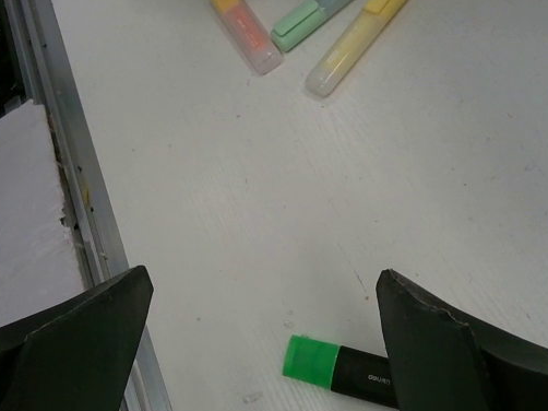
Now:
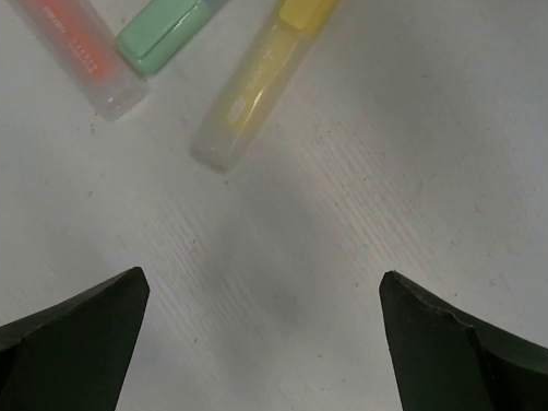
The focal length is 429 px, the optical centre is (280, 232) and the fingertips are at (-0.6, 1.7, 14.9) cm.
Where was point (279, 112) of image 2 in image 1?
[362, 65]
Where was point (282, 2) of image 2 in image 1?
[367, 2]
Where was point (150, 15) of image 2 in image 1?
[290, 15]
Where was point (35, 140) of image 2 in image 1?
[214, 89]
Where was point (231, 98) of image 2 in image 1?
[331, 52]
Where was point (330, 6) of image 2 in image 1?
[397, 2]
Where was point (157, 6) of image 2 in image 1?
[295, 11]
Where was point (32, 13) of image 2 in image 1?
[230, 27]
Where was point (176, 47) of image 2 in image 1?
[303, 36]
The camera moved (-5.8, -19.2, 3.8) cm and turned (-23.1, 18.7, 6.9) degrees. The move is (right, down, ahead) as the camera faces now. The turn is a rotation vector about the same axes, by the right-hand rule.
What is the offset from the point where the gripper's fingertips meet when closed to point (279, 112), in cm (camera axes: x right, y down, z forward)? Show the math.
In image 1: (362, 65)
Lens distortion: small
Without the rotation = (362, 65) rotated by (23.1, -18.7, -6.9) degrees = (182, -191)
Shift in y = -191 - 112 = -303 px
Pixels from centre = -191 - 232 = -423 px
Depth = (focal length · move down - pixels from centre · move ahead) / shift = (429 · (-19.2) - (-423) · 3.8) / (-303) = (-8236.8 - (-1607.4)) / (-303) = -6629.4 / (-303) = 21.9 cm
Right of the camera = (x - centre x) · depth / focal length = (279 - 280) · 21.9 / 429 = -0.1 cm
Down from the camera = (y - centre y) · depth / focal length = (112 - 232) · 21.9 / 429 = -6.1 cm
Offset = (right, down, depth) - fingertips = (-0.1, -6.1, 21.9) - (-0.6, 1.7, 14.9) = (0.5, -7.8, 7.0) cm
Between the fingers? no
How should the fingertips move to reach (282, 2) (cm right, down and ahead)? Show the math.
In image 1: (367, 2)
Lens distortion: small
Without the rotation = (367, 2) rotated by (23.1, -18.7, -6.9) degrees = (177, -306)
Shift in y = -306 - 2 = -308 px
Pixels from centre = -306 - 232 = -538 px
Depth = (focal length · move down - pixels from centre · move ahead) / shift = (429 · (-19.2) - (-538) · 3.8) / (-308) = (-8236.8 - (-2044.4)) / (-308) = -6192.4 / (-308) = 20.1 cm
Right of the camera = (x - centre x) · depth / focal length = (282 - 280) · 20.1 / 429 = 0.1 cm
Down from the camera = (y - centre y) · depth / focal length = (2 - 232) · 20.1 / 429 = -10.8 cm
Offset = (right, down, depth) - fingertips = (0.1, -10.8, 20.1) - (-0.6, 1.7, 14.9) = (0.7, -12.5, 5.2) cm
Between the fingers? no
